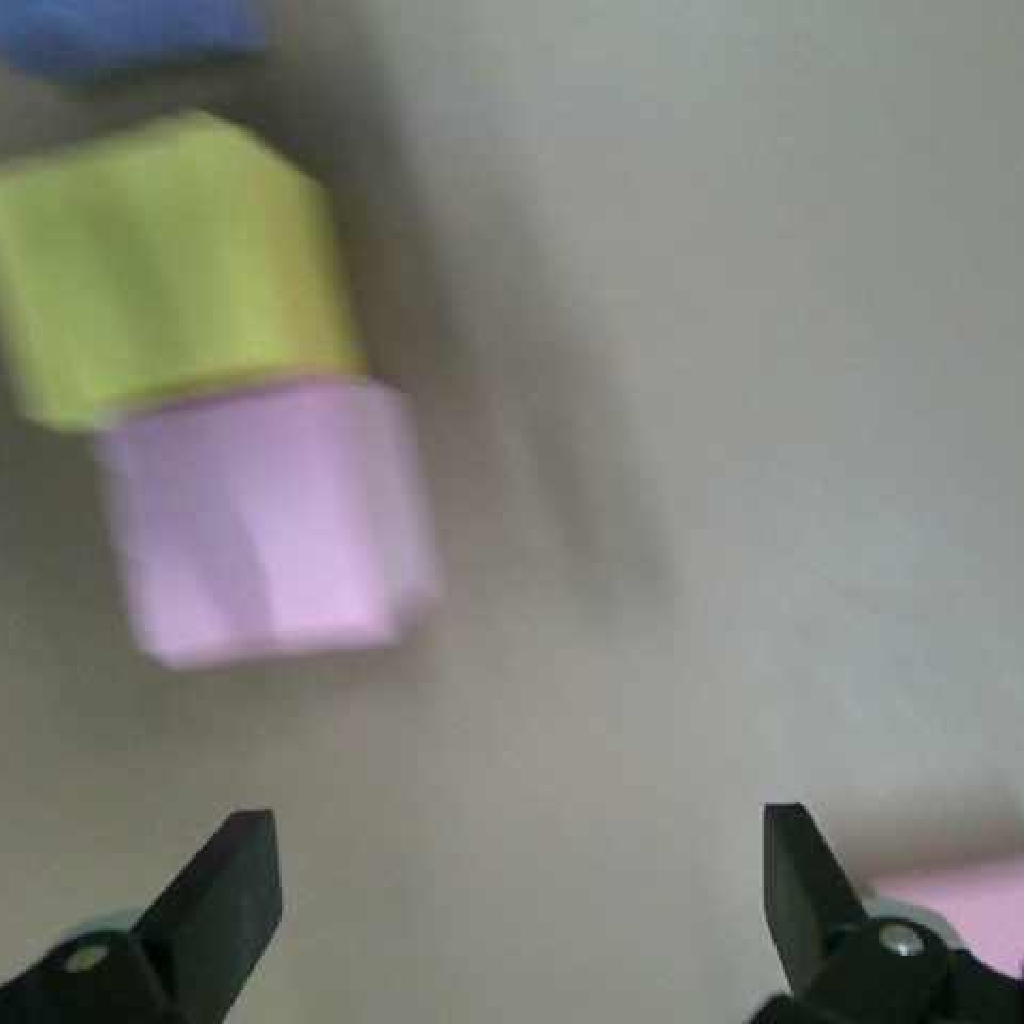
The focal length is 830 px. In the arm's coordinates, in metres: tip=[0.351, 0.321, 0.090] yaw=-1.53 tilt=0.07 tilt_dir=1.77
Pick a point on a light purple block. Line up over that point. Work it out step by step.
Light purple block: at (265, 506)
Where the gripper would land: (558, 669)
Error right in the picture: about -0.067 m
Error up in the picture: about 0.058 m
Picture right, in the arm's axes = (cos(yaw), sin(yaw)) = (cos(-1.53), sin(-1.53)) = (0.041, -0.999)
Picture up, in the arm's axes = (-sin(yaw), cos(yaw)) = (0.999, 0.041)
Move = error right * picture right + error up * picture up = -0.067 * (0.041, -0.999) + 0.058 * (0.999, 0.041) = (0.055, 0.069) m
Target = tip + move = (0.351, 0.321) + (0.055, 0.069) = (0.406, 0.390) m
Distance to move = sqrt(0.055^2 + 0.069^2) = 0.088 m
Lined up before the move (within 0.02 m)? 0.088 >= 0.02, so no
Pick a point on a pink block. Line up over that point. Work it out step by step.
Pink block: at (1014, 907)
Where the gripper would land: (558, 669)
Error right in the picture: about 0.139 m
Error up in the picture: about -0.074 m
Picture right, in the arm's axes = (cos(yaw), sin(yaw)) = (cos(-1.53), sin(-1.53)) = (0.041, -0.999)
Picture up, in the arm's axes = (-sin(yaw), cos(yaw)) = (0.999, 0.041)
Move = error right * picture right + error up * picture up = 0.139 * (0.041, -0.999) + (-0.074) * (0.999, 0.041) = (-0.068, -0.142) m
Target = tip + move = (0.351, 0.321) + (-0.068, -0.142) = (0.283, 0.179) m
Distance to move = sqrt((-0.068)^2 + (-0.142)^2) = 0.157 m
Lined up before the move (within 0.02 m)? 0.157 >= 0.02, so no
